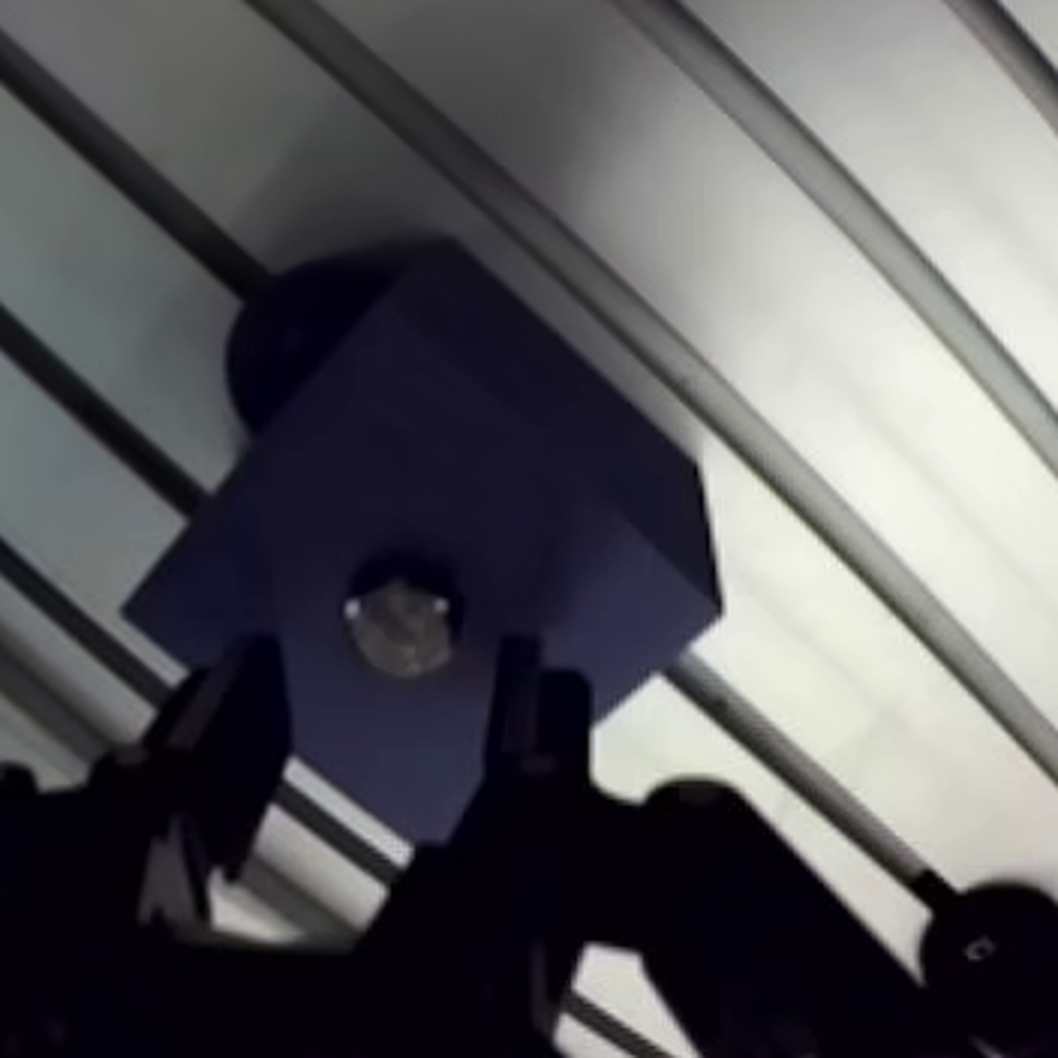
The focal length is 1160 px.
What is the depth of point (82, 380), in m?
0.250
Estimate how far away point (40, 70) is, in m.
0.222
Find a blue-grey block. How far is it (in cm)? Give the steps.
Position in the image: (455, 455)
Opposite edges: (274, 416), (613, 704)
Apparent size = √((613 - 274)² + (704 - 416)²) = 445 px
Real size ≈ 7.3 cm
Distance = focal length · real size / apparent size = 1160 · 7.3 / 445 = 19.0 cm
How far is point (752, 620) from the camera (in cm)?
26.5
